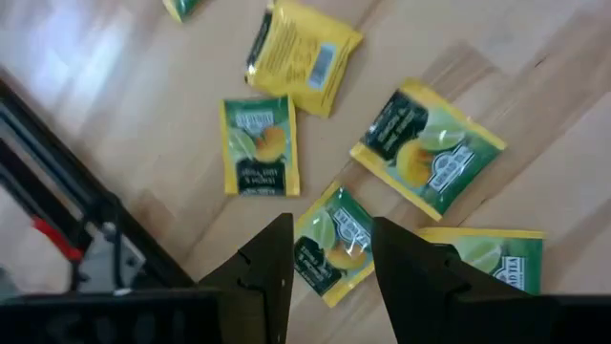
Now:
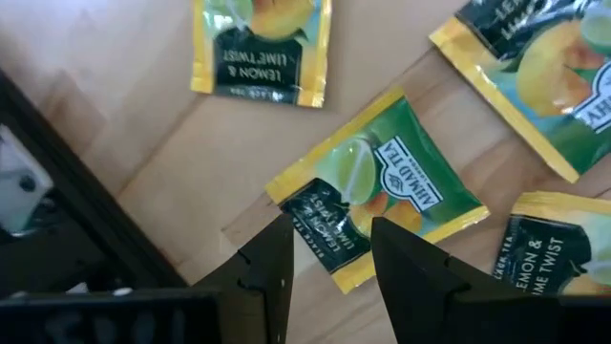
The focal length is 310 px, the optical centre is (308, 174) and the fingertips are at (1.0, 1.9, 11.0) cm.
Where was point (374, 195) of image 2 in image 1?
[336, 242]
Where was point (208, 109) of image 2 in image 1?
[235, 203]
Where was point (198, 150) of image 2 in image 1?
[231, 228]
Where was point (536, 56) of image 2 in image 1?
[402, 157]
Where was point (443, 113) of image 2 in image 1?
[364, 192]
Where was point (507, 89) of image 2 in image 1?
[393, 175]
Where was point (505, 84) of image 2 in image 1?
[392, 173]
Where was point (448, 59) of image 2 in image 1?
[360, 163]
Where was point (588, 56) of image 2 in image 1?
[426, 155]
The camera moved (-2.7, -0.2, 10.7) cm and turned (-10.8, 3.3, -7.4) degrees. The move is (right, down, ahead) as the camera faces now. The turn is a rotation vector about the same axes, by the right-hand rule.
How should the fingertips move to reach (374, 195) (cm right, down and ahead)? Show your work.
Same point in image 1: (336, 242)
Lens distortion: small
Without the rotation = (336, 242) rotated by (10.8, -3.3, 7.4) degrees = (313, 184)
Parallax in x = 313 - 374 = -61 px
Pixels from centre = 313 - 308 = 5 px
Depth = (focal length * move right - pixels from centre * move ahead) / parallax = (310 * (-2.7) - 5 * 10.7) / (-61) = (-837 - 53.5) / (-61) = -890.5 / (-61) = 14.6 cm
Right of the camera = (x - centre x) * depth / focal length = (374 - 308) * 14.6 / 310 = 3.1 cm
Down from the camera = (y - centre y) * depth / focal length = (195 - 174) * 14.6 / 310 = 1.0 cm
Offset = (right, down, depth) - fingertips = (3.1, 1.0, 14.6) - (1.0, 1.9, 11.0) = (2.1, -0.9, 3.6) cm
Is that point where the fingertips would close? no
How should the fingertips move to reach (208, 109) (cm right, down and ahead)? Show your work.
Same point in image 1: (235, 203)
Lens distortion: small, but there's too little parallax to triangulate reliably
Depth by eye: about 16.0 cm
Right of the camera = (x - centre x) * depth / focal length = (208 - 308) * 16.0 / 310 = -5.2 cm
Down from the camera = (y - centre y) * depth / focal length = (109 - 174) * 16.0 / 310 = -3.4 cm
Offset = (right, down, depth) - fingertips = (-5.2, -3.4, 16.0) - (1.0, 1.9, 11.0) = (-6.2, -5.3, 5.0) cm
Is that point where the fingertips would close? no
